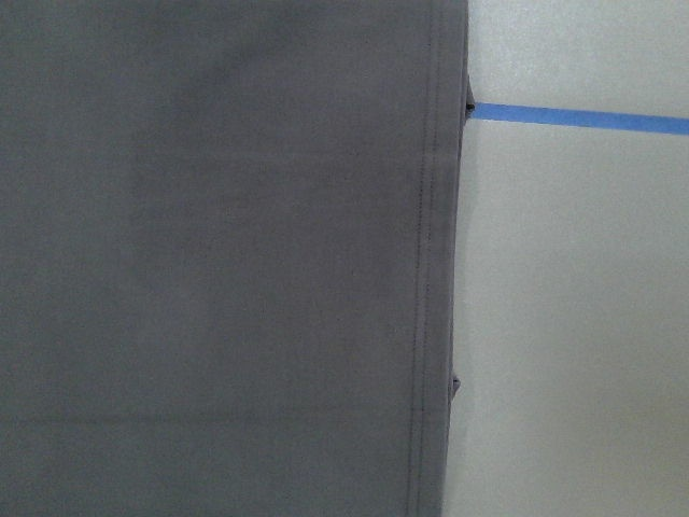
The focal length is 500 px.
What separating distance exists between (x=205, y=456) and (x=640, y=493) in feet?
0.848

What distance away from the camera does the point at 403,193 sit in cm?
30.1

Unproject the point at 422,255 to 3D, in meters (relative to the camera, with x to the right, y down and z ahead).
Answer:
(0.046, -0.001, 0.300)

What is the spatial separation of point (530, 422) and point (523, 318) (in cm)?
6.2

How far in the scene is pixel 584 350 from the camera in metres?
0.296

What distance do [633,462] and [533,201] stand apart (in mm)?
164

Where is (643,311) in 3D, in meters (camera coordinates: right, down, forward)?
(0.176, 0.033, 0.295)

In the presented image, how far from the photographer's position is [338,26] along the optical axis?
0.310m

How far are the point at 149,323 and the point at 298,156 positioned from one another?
13.9cm

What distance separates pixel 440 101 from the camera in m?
0.299

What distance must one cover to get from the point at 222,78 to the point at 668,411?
1.103 ft

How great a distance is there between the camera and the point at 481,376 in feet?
0.978

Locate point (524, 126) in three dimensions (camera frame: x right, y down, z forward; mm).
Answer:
(108, -79, 301)

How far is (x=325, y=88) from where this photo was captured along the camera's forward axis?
30.8 centimetres

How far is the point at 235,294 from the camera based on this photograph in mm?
306

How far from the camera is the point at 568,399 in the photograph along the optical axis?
295 millimetres

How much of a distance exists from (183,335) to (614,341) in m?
0.259

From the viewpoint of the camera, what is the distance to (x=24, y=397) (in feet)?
1.022
